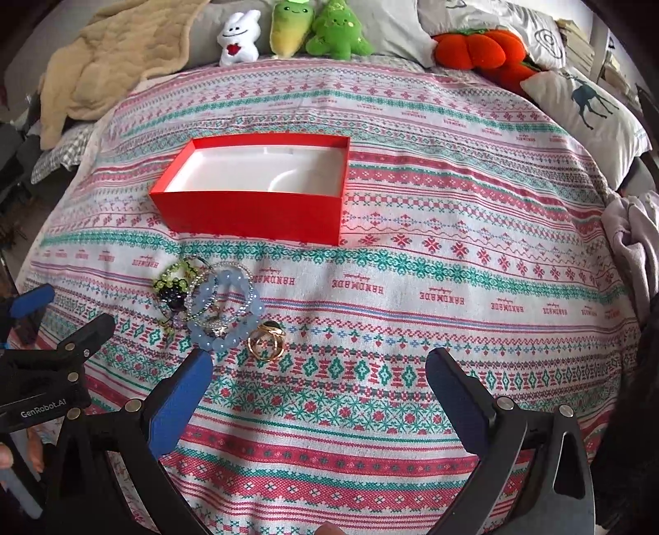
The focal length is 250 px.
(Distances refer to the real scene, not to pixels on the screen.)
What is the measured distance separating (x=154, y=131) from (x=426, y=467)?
56.4 cm

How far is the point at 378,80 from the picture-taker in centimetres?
34.1

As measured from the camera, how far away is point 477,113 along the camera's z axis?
0.31 m

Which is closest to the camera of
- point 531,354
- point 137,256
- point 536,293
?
point 531,354

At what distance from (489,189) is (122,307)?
425mm

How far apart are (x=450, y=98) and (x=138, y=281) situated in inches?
21.48

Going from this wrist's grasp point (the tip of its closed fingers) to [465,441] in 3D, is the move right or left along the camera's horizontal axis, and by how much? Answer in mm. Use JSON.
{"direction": "right", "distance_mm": 48}

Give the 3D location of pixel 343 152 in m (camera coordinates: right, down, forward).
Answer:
(0.020, -0.122, 0.224)

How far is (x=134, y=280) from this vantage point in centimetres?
20.6

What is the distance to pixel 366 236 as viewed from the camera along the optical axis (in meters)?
0.23

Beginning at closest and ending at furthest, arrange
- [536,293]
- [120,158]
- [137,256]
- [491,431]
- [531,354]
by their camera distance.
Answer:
[491,431] < [531,354] < [536,293] < [137,256] < [120,158]

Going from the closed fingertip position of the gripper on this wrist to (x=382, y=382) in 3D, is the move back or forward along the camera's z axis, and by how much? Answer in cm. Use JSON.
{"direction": "forward", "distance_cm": 3.3}

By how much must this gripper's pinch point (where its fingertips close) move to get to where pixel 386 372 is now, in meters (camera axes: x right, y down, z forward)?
(0.044, 0.031, 0.038)

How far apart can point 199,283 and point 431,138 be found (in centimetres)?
35.2

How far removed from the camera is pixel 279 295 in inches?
7.98

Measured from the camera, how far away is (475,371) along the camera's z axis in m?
0.16

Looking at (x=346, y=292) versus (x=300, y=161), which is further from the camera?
(x=300, y=161)

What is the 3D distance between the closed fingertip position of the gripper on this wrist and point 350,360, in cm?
5.1

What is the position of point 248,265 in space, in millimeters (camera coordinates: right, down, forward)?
(-63, -11, 212)

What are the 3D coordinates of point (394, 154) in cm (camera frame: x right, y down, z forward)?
(8.7, -14.9, 27.3)

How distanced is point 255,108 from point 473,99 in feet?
1.29

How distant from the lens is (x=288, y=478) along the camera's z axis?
0.13 m

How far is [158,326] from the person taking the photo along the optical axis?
186 mm

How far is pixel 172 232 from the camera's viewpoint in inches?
9.37

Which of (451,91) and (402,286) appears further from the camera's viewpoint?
(451,91)

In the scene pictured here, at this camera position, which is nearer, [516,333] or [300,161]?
[516,333]

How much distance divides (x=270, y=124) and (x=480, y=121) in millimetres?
343
